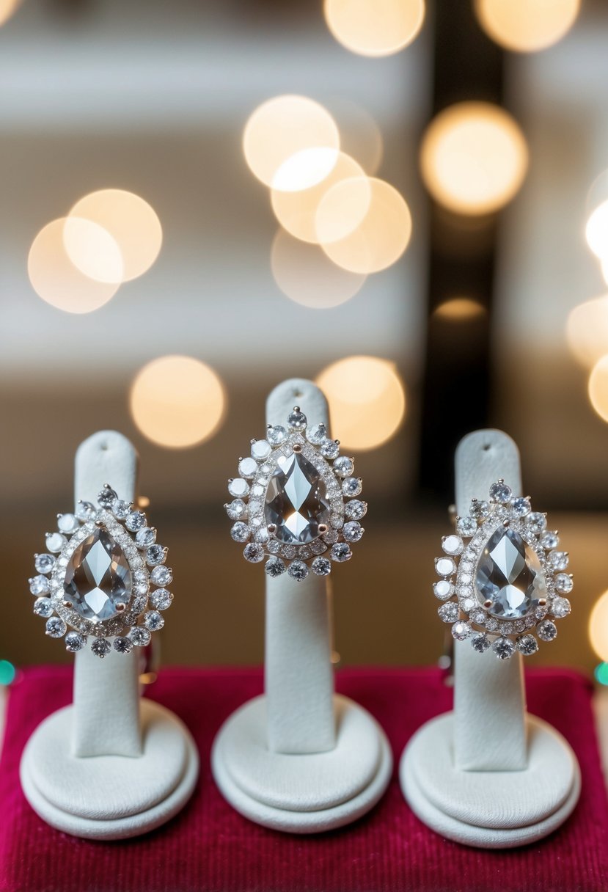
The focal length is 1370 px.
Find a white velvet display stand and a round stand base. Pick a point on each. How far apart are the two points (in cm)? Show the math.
White velvet display stand: at (301, 704), depth ≈ 24.6 cm
Round stand base: at (491, 791), depth ≈ 23.9 cm
Gap across the image ≈ 3.6 cm
Depth gap = 24.6 - 23.9 = 0.7 cm
Straight-line distance = √(gap across the image² + depth gap²) = √(3.6² + 0.7²) = 3.7 cm
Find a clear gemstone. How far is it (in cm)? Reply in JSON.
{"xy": [97, 577], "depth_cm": 23.1}
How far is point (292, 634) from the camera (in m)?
0.245
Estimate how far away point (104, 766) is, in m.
0.242
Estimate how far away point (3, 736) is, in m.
0.262
